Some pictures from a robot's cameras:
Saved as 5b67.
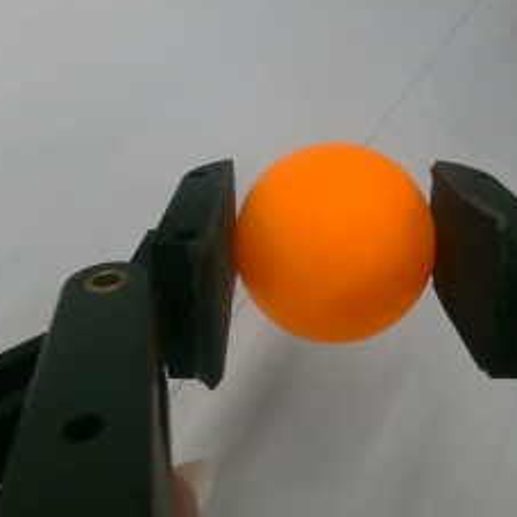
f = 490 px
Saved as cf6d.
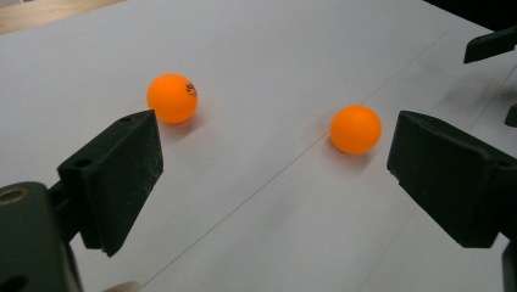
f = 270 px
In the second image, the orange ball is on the right.
